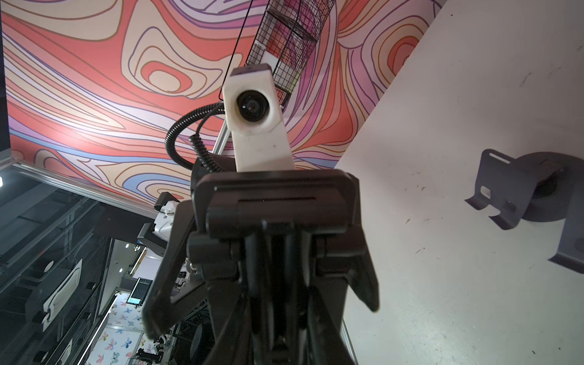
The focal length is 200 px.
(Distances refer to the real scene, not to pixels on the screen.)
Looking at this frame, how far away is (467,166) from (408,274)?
198mm

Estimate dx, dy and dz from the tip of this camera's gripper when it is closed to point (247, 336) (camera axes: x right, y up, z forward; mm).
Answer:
(-11, 5, -31)

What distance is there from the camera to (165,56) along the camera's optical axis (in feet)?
1.85

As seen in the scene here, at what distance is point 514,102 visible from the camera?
31.4 centimetres

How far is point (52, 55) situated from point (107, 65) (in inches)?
5.12

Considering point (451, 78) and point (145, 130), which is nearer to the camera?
point (451, 78)

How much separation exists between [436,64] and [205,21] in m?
0.58

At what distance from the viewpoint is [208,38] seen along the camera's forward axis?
551 millimetres

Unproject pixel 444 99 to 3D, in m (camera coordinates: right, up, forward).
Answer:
(0.337, 0.159, 0.423)

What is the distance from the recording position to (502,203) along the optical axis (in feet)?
0.83

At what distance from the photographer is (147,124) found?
2.115 ft

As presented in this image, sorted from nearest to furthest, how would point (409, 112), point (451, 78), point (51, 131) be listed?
1. point (451, 78)
2. point (409, 112)
3. point (51, 131)

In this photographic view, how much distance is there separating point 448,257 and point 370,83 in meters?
0.53

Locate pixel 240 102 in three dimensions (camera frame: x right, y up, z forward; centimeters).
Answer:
(-2.9, 5.0, 13.9)

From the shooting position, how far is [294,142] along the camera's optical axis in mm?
722

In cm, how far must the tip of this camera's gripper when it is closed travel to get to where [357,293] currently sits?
3.7

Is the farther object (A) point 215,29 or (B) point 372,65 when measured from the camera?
(B) point 372,65

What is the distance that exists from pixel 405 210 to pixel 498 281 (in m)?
0.17

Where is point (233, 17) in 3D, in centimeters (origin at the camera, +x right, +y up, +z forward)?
(-12.7, 40.0, 53.1)

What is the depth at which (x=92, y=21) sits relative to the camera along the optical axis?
1.677 ft

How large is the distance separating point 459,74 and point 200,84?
24.87 inches

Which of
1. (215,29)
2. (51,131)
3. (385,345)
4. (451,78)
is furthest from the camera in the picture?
(51,131)

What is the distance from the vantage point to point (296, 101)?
661mm

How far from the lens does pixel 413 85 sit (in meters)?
0.51

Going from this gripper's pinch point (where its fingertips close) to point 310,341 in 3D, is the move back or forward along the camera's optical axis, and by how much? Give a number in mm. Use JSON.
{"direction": "back", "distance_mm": 31}

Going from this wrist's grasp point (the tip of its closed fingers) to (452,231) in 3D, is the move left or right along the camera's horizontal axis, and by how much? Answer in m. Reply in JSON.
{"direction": "right", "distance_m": 0.271}

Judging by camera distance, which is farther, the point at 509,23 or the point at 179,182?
the point at 179,182
